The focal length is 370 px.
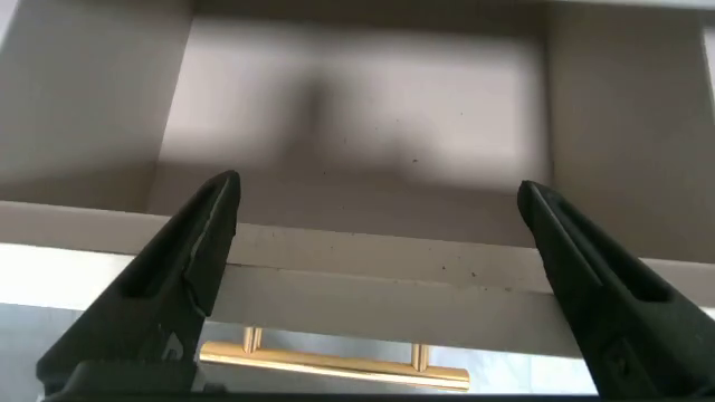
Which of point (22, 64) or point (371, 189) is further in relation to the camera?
point (371, 189)

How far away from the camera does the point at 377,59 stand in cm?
36.9

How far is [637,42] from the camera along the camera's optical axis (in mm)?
248

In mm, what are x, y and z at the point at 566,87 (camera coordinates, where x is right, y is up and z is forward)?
(190, 102, 328)

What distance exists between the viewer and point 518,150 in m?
0.345

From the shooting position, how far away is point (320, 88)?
14.42 inches

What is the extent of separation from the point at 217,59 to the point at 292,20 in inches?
3.50

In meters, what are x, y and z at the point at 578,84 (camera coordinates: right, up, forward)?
(0.191, 0.100, 0.314)

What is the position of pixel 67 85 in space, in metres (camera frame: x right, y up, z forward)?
(-0.186, 0.074, 0.234)

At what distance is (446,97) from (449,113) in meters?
0.017

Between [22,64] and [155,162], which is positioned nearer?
[22,64]

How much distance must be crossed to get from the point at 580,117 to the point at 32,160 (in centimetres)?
39.6

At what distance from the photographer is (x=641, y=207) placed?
23.2cm

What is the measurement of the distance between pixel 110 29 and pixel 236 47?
0.132 metres

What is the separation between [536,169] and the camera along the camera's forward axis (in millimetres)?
343

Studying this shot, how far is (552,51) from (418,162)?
174mm

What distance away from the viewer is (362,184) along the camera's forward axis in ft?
1.109

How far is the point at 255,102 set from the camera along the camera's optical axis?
1.211ft

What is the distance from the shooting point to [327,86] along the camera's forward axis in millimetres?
366

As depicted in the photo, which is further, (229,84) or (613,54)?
(229,84)

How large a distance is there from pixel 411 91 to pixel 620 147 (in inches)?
7.14
